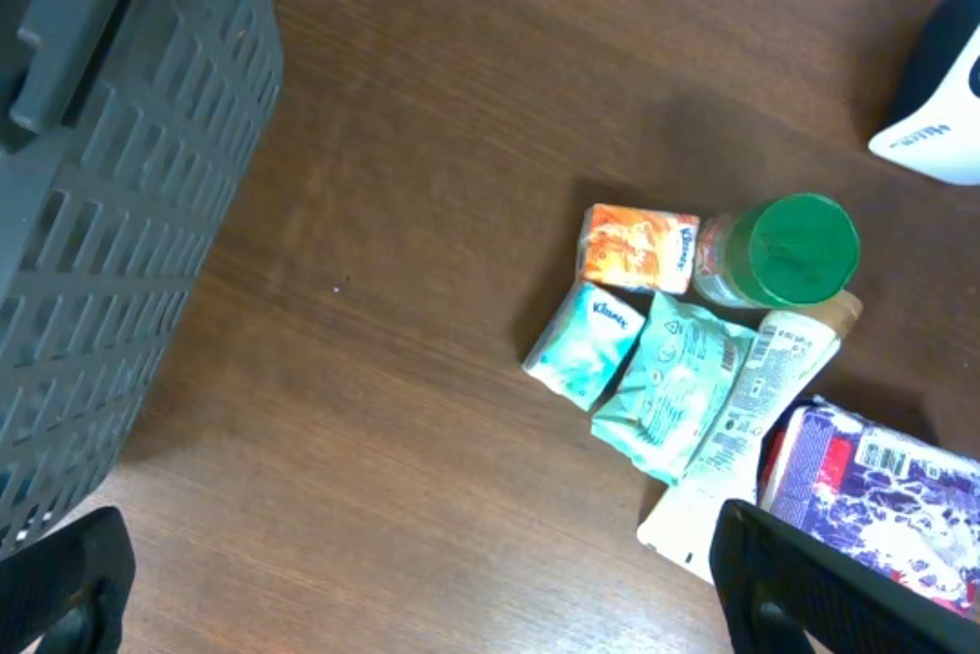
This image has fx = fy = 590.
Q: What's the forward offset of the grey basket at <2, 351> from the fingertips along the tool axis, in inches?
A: About 4 inches along the axis.
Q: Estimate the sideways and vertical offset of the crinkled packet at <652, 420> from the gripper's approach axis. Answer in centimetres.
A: To center the crinkled packet at <652, 420> on the tool axis, the gripper moves 15 centimetres right and 15 centimetres down.
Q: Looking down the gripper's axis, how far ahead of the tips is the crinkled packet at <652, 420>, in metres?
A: Around 0.25 metres to go.
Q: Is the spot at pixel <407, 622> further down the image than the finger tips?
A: Yes.
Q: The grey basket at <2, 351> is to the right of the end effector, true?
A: No.
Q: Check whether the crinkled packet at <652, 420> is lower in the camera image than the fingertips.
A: No.
